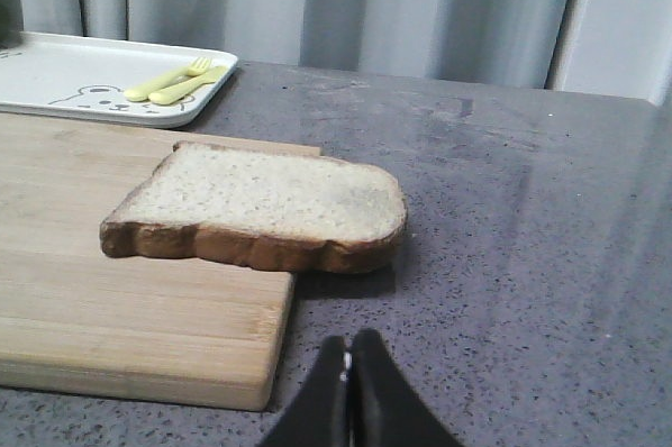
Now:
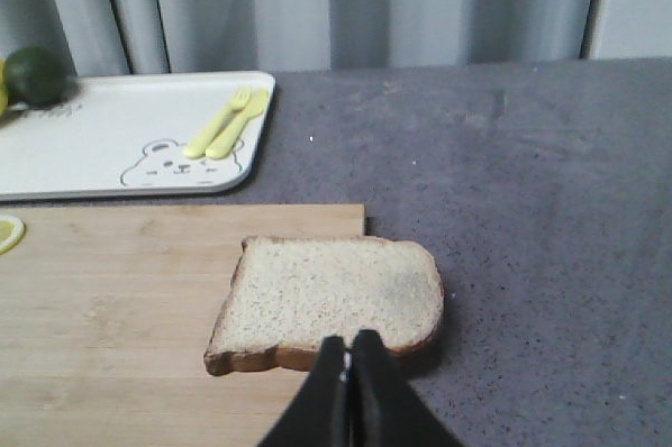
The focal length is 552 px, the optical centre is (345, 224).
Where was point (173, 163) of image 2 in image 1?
[111, 102]
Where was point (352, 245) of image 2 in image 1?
[304, 161]
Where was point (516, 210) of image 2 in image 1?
[484, 179]
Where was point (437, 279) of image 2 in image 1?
[400, 196]
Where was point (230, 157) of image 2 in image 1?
[177, 106]
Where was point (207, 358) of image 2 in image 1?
[104, 226]
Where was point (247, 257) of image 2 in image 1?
[178, 155]
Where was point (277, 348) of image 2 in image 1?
[197, 228]
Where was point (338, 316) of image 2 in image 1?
[280, 210]
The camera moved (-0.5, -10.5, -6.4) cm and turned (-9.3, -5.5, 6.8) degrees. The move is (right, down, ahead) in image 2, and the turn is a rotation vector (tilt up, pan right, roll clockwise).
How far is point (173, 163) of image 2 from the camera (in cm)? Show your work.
Match in image 1: (111, 102)
Lens distortion: small
Without the rotation = (111, 102) rotated by (9.3, 5.5, -6.8) degrees = (144, 37)
Shift in y = 37 − 163 = -126 px
Pixels from centre = 37 − 224 = -187 px
Depth = (focal length × move down − pixels from centre × move ahead) ÷ shift = (552 × (-10.5) − (-187) × (-6.4)) ÷ (-126) = (-5796 − 1196.8) ÷ (-126) = -6992.8 ÷ (-126) = 55.5 cm
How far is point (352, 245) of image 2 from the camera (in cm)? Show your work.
Match in image 1: (304, 161)
Lens distortion: small
Without the rotation = (304, 161) rotated by (9.3, 5.5, -6.8) degrees = (344, 71)
Shift in y = 71 − 245 = -174 px
Pixels from centre = 71 − 224 = -153 px
Depth = (focal length × move down − pixels from centre × move ahead) ÷ shift = (552 × (-10.5) − (-153) × (-6.4)) ÷ (-174) = (-5796 − 979.2) ÷ (-174) = -6775.2 ÷ (-174) = 38.9 cm
